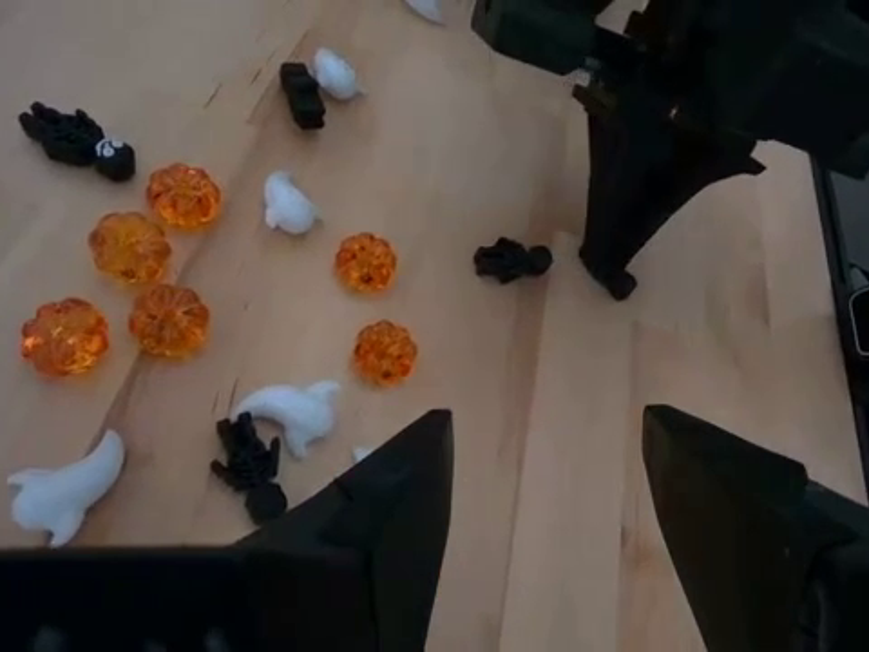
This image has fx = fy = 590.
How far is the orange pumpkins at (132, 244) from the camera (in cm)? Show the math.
Real span: about 2.3 cm
Edge pixels: (116, 279), (147, 216)
Span in pixels = sqrt((147 - 116)^2 + (279 - 216)^2) = 70 px
Depth = focal length * real span / span in pixels = 590 * 2.3 / 70 = 19.4 cm
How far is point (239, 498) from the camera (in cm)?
18.2
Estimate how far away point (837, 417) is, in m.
0.32
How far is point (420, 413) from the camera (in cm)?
21.9
